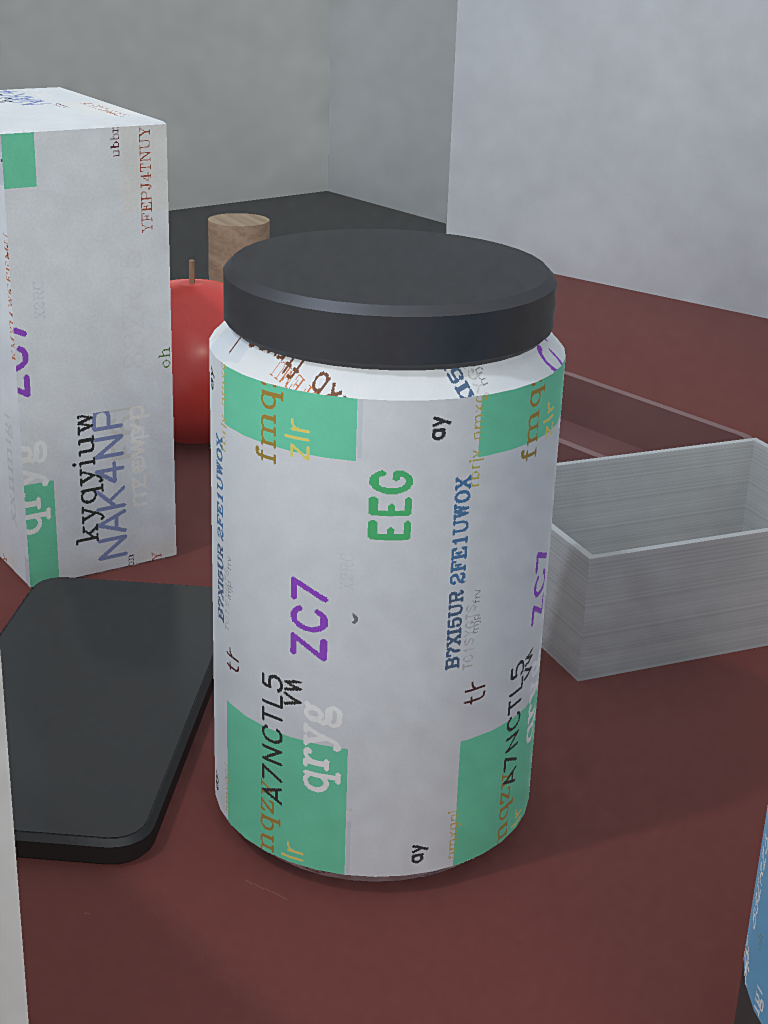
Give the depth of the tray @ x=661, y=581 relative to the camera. 19.1 inches
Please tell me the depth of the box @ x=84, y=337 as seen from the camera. 20.2 inches
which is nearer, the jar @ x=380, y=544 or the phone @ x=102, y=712 The jar
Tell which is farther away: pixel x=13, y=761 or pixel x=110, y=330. Pixel x=110, y=330
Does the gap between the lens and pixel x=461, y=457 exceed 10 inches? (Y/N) Y
